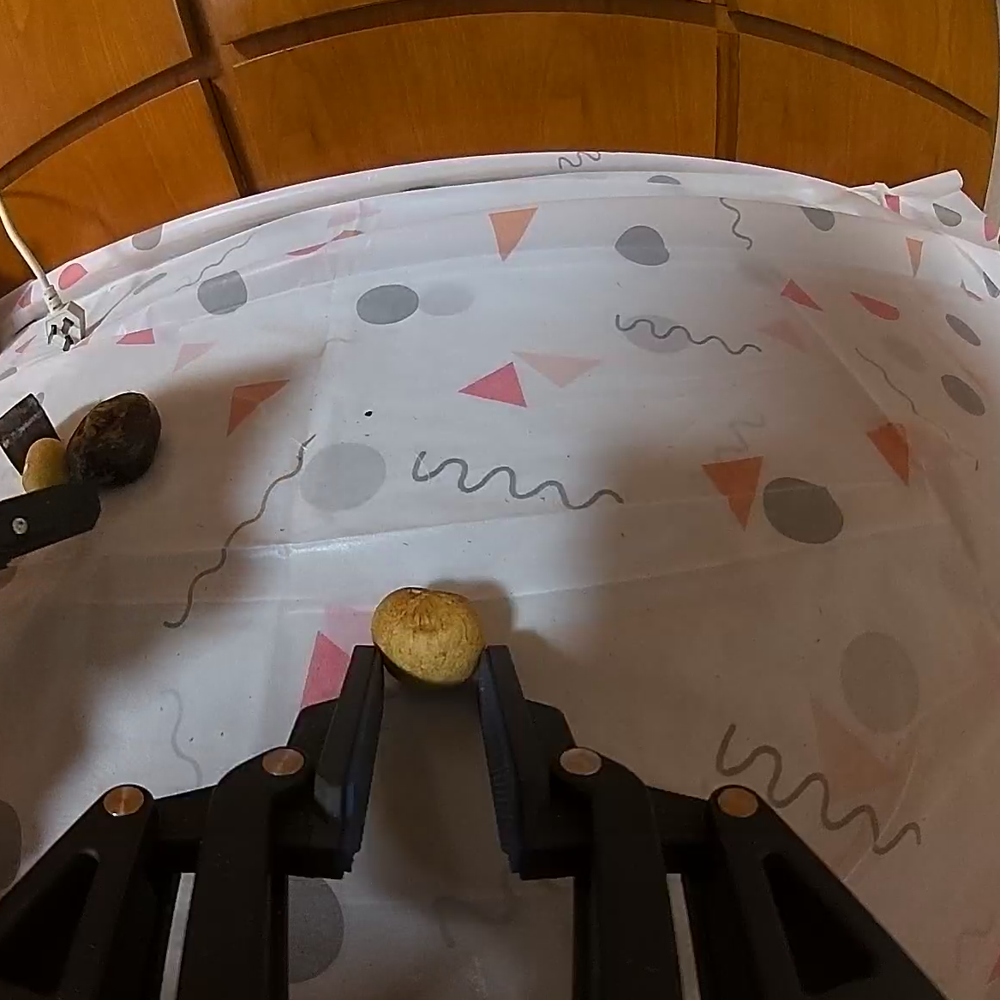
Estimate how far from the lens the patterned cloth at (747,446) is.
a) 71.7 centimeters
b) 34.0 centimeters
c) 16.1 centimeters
c) 16.1 centimeters
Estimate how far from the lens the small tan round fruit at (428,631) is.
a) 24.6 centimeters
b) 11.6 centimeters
b) 11.6 centimeters
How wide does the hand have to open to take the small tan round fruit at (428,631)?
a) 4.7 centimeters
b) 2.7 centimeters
b) 2.7 centimeters
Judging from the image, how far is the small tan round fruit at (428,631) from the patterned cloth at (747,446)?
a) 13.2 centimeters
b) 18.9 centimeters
a) 13.2 centimeters
